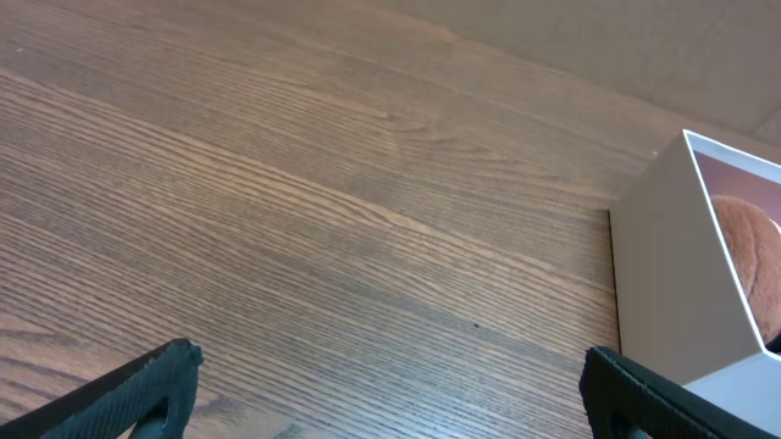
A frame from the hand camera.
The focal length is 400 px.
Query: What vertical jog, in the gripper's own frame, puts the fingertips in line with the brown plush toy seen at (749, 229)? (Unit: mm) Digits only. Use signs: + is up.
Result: -38
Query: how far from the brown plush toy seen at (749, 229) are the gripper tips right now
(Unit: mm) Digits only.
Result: 264
